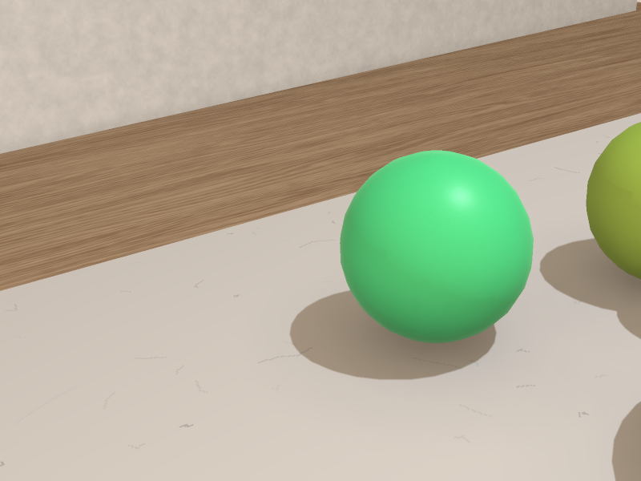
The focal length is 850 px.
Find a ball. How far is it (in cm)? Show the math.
Location: (436, 246)
Endpoints: (368, 178), (504, 314)
Apparent span = √((504 - 368)² + (314 - 178)²) = 192 px
Real span ≈ 5.4 cm
Distance = focal length · real span / apparent span = 850 · 5.4 / 192 = 23.9 cm
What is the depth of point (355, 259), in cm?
23.9
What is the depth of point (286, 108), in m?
3.45
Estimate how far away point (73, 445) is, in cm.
21.9
